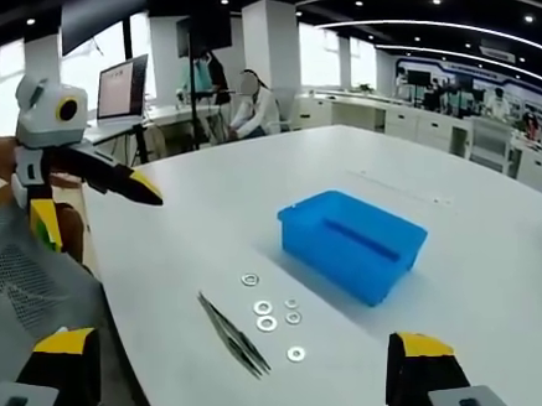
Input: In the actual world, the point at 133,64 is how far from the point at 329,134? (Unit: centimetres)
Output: 81.1
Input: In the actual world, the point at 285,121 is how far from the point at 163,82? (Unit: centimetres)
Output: 235.2
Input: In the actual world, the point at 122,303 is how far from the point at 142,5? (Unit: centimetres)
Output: 88.4
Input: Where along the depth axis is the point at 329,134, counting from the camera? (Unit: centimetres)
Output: 105.8
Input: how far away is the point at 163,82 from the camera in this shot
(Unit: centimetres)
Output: 360.2
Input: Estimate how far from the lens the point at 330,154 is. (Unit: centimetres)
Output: 77.8
